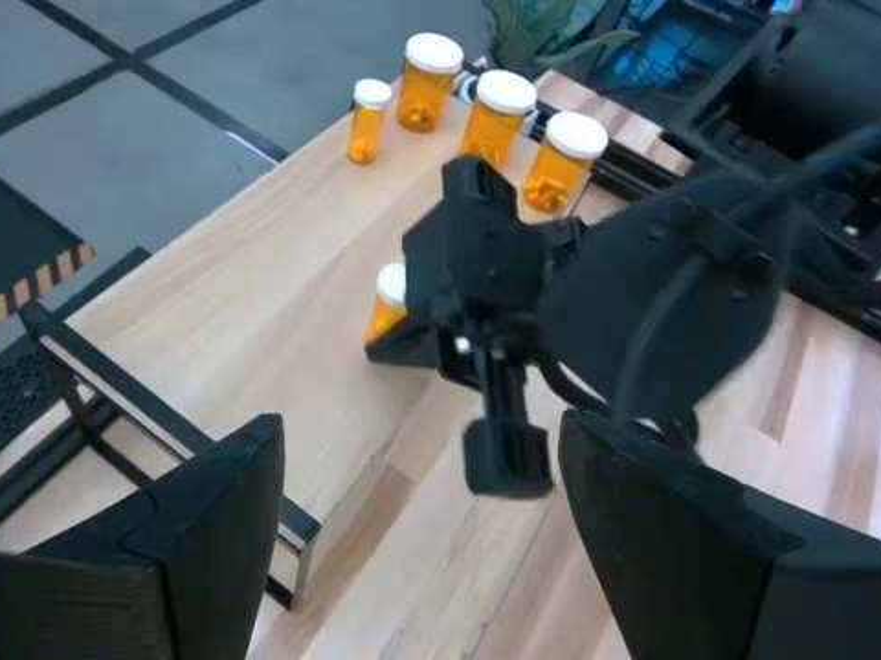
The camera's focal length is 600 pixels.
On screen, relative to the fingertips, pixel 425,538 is lower.
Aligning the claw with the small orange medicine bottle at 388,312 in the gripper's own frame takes 0.1cm right and 5.4cm down.
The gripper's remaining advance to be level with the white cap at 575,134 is 36.2cm.
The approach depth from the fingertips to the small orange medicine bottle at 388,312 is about 24.8cm.
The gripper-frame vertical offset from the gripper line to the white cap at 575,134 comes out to 4.6cm up.
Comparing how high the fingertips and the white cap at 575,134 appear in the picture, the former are lower.
